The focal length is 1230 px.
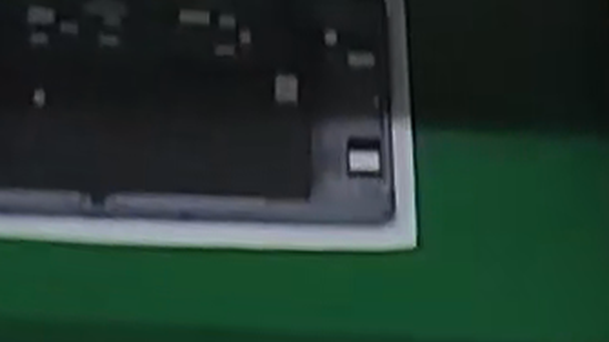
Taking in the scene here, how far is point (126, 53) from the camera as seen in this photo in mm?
601

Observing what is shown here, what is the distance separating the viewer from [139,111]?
0.57 m

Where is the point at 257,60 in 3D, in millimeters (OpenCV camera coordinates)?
(-23, -54, 604)

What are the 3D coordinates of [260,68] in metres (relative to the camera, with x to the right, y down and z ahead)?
(-0.021, -0.050, 0.600)

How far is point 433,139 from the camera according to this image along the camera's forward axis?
0.56m

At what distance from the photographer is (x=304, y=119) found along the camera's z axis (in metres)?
0.57

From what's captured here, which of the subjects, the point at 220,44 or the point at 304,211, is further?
the point at 220,44

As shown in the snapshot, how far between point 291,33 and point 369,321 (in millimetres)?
178

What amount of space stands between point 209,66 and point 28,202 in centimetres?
12.5

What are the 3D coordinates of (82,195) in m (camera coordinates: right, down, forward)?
(-0.096, 0.011, 0.527)

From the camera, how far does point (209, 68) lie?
0.60 meters

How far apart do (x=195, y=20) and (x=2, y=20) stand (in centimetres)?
9.7

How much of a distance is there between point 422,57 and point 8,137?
20.1cm

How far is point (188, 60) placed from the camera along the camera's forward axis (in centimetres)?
60.2

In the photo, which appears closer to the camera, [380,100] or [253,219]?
[253,219]

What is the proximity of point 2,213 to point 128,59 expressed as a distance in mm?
121

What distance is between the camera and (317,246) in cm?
51.9

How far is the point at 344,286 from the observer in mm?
508

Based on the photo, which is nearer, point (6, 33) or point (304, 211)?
point (304, 211)

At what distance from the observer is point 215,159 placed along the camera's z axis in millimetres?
549

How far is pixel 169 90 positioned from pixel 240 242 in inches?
4.01
